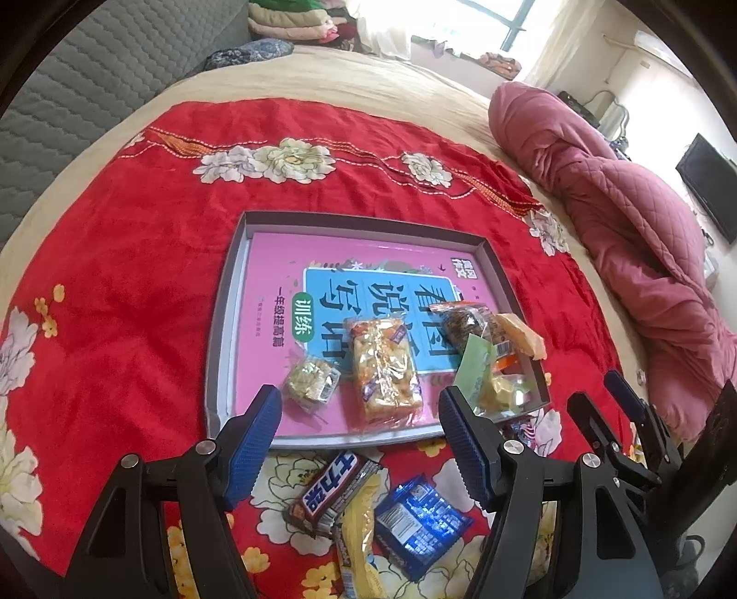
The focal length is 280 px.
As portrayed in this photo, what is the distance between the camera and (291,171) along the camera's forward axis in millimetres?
348

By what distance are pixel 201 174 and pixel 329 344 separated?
301mm

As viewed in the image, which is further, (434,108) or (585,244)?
(434,108)

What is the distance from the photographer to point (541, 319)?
324mm

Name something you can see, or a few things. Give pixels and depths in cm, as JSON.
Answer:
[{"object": "orange rice cracker pack", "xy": [385, 373], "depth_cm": 20.7}, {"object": "yellow pack", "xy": [359, 539], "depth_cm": 15.2}, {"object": "shallow grey box", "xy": [226, 295], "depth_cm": 22.5}, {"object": "blue pack", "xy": [422, 523], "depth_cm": 16.5}, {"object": "small gold pack", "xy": [311, 380], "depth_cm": 19.7}]

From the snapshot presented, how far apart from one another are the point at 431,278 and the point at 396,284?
0.05m

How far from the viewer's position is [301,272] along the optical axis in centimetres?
27.6

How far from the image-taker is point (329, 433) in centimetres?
20.2

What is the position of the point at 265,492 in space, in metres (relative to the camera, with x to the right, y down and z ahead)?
(-0.069, 0.125, 0.165)

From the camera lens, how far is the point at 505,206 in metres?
0.45

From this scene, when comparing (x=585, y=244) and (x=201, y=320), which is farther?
(x=585, y=244)

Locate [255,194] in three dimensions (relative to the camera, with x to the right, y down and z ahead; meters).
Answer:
(-0.136, -0.154, 0.319)

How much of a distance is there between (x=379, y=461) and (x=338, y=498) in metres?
0.05

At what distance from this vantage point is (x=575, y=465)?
6.3 centimetres

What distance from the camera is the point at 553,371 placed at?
0.29m

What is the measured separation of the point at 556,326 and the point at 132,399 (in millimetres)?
486

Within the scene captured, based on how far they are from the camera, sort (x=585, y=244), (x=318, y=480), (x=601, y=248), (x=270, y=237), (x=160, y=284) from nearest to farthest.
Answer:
(x=318, y=480) → (x=160, y=284) → (x=270, y=237) → (x=601, y=248) → (x=585, y=244)

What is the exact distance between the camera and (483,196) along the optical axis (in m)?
0.44
